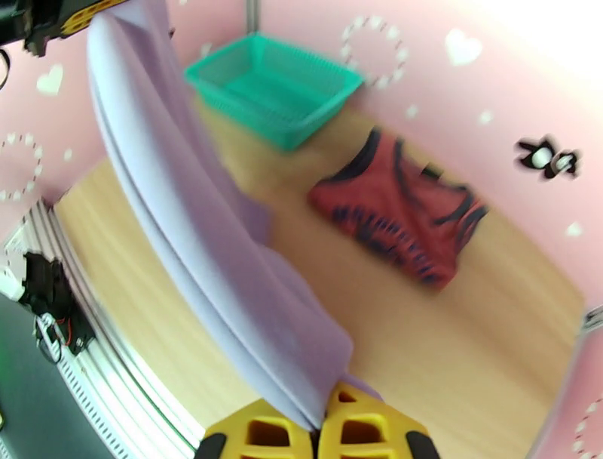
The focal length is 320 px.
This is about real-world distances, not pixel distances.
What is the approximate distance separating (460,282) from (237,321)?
21.57 inches

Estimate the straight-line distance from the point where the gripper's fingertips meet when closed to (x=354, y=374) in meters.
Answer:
0.39

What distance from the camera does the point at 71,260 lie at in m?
0.48

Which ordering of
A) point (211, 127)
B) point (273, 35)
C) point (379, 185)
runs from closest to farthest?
point (379, 185) → point (211, 127) → point (273, 35)

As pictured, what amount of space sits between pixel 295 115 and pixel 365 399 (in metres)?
0.69

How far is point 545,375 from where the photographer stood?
0.45 m

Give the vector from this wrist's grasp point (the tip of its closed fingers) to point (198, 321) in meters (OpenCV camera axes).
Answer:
(-0.178, 0.081, 0.373)

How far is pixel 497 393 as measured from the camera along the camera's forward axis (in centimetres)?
43.3

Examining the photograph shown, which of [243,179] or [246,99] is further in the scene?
[246,99]

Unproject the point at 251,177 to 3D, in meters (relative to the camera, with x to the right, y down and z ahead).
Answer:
(-0.114, -0.114, 0.597)

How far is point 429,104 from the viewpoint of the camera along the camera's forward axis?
23.27 inches

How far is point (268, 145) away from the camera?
0.64 m

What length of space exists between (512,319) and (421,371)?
0.22 meters

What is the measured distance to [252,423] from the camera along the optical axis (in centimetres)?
6.6

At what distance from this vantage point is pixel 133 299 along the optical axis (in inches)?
18.35

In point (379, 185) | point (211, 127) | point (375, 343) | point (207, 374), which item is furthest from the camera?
point (211, 127)

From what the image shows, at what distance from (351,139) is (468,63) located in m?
0.31

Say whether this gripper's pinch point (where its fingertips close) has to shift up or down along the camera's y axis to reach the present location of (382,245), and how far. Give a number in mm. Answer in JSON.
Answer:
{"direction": "up", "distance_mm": 35}

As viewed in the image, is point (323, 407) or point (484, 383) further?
point (484, 383)

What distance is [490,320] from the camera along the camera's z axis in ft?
1.64

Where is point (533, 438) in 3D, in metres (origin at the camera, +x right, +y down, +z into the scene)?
(0.430, 0.387, 0.384)

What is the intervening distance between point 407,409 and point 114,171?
732 mm

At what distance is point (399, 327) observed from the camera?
0.49m

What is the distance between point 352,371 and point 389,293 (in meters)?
0.14

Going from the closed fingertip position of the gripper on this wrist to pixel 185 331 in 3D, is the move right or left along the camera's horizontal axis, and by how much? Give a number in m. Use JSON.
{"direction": "left", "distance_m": 0.198}

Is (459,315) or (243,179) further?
(243,179)

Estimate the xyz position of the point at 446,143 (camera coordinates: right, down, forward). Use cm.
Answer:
(29.4, -20.4, 62.1)
